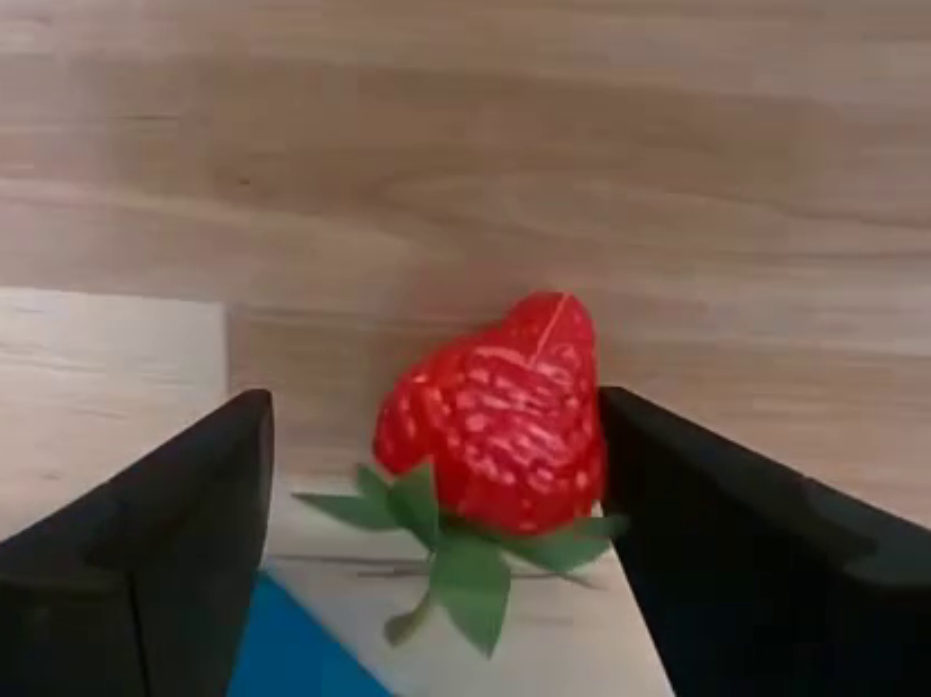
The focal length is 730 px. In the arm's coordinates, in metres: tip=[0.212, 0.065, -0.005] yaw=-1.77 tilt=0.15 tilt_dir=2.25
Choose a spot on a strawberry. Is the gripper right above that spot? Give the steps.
Strawberry: pixel (493, 428)
Spot straight below the gripper: (442, 416)
Gap right in the picture: about 0.006 m
Gap up in the picture: about 0.007 m
Picture right, in the arm's axes = (cos(yaw), sin(yaw)) = (cos(-1.77), sin(-1.77)) = (-0.198, -0.980)
Picture up, in the arm's axes = (-sin(yaw), cos(yaw)) = (0.980, -0.198)
Move = gap right * picture right + gap up * picture up = 0.006 * (-0.198, -0.980) + 0.007 * (0.980, -0.198) = (0.006, -0.007) m
New position = tip + move = (0.212, 0.065) + (0.006, -0.007) = (0.218, 0.058) m
Distance to move = sqrt(0.006^2 + (-0.007)^2) = 0.009 m
Lined up (within 0.02 m)? 0.009 < 0.02, so yes
